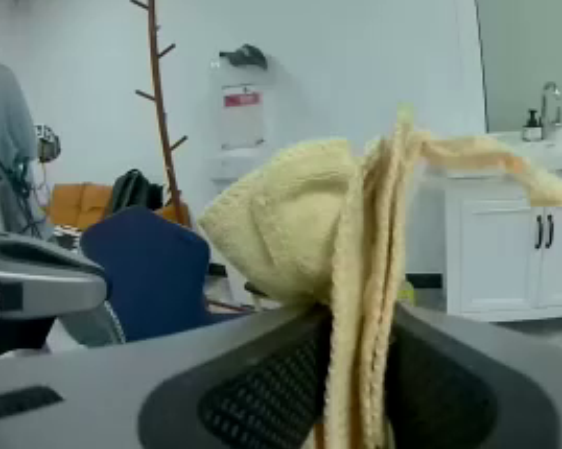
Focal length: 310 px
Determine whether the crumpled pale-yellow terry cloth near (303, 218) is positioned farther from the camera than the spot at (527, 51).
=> no
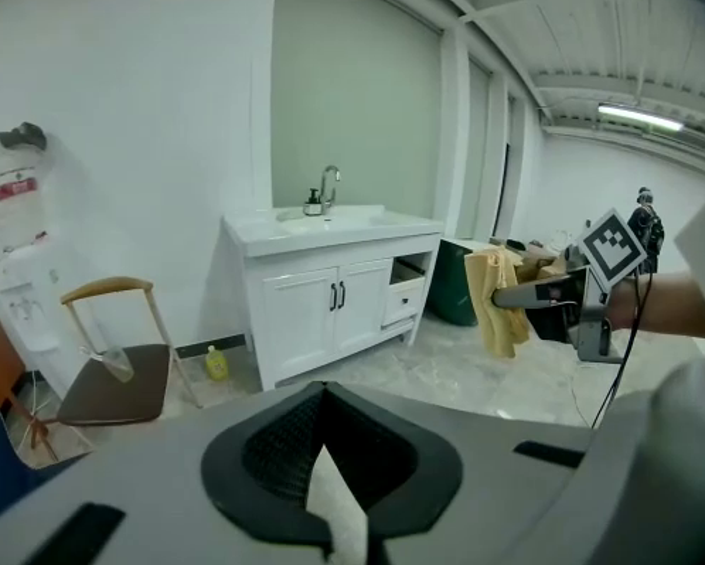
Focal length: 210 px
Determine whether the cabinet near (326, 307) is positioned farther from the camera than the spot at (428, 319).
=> no
